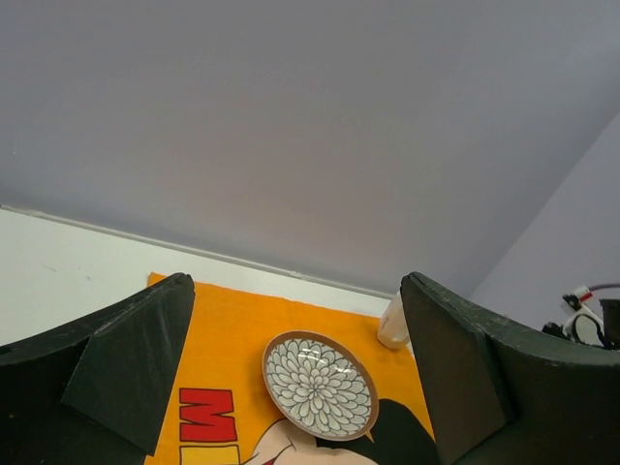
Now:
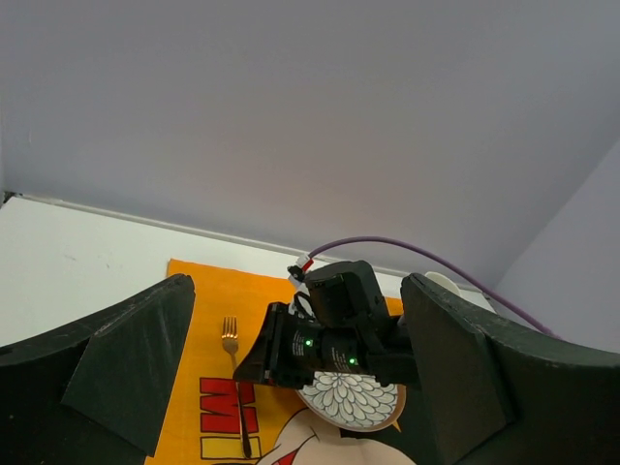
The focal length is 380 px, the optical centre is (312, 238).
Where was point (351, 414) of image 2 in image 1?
[326, 424]
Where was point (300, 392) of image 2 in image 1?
[278, 403]
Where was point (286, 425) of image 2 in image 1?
[264, 435]
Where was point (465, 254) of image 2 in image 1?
[434, 274]
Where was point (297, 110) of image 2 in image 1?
[279, 134]
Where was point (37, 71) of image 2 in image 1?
[27, 85]
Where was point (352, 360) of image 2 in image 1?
moved
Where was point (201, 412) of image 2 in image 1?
[181, 421]
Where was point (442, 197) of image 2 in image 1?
[412, 219]
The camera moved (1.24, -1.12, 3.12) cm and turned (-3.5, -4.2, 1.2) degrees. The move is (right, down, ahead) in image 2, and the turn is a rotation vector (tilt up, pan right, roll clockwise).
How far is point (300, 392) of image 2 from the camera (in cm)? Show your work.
In image 1: (278, 403)
Lens distortion: small
Corrected for the turn = (278, 403) rotated by (3.5, 4.2, -1.2) degrees = (310, 376)
Disparity in y = 376 - 392 = -16 px
Pixels from centre = 376 - 238 = 138 px
Depth = (focal length · move down - pixels from centre · move ahead) / disparity = (380 · (-1.12) - 138 · 3.12) / (-16) = (-425.6 - 430.56) / (-16) = -856.16 / (-16) = 53.5 cm
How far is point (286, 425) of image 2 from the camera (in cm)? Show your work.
In image 1: (264, 435)
Lens distortion: small
Corrected for the turn = (264, 435) rotated by (3.5, 4.2, -1.2) degrees = (297, 406)
Disparity in y = 406 - 425 = -19 px
Pixels from centre = 406 - 238 = 168 px
Depth = (focal length · move down - pixels from centre · move ahead) / disparity = (380 · (-1.12) - 168 · 3.12) / (-19) = (-425.6 - 524.16) / (-19) = -949.76 / (-19) = 50.0 cm
